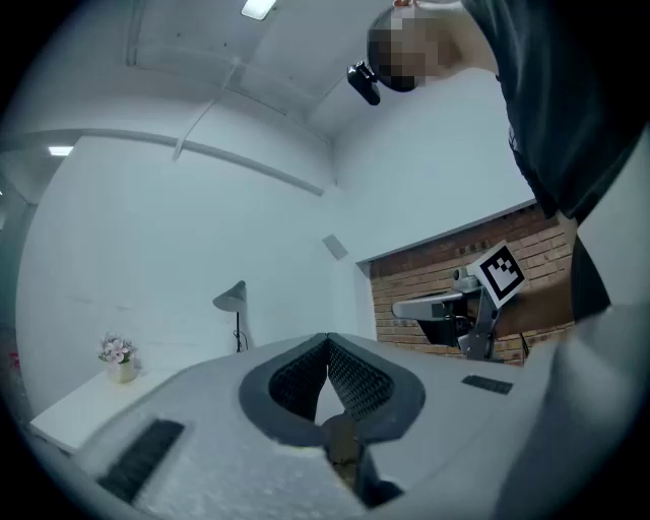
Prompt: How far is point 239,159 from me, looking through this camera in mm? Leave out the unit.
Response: 989

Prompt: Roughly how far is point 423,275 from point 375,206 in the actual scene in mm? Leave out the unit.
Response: 607

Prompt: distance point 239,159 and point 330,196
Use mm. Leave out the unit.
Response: 845

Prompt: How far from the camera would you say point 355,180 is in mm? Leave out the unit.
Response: 1272

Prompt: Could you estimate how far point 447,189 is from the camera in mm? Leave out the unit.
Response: 704

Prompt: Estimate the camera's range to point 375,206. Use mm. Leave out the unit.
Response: 1096

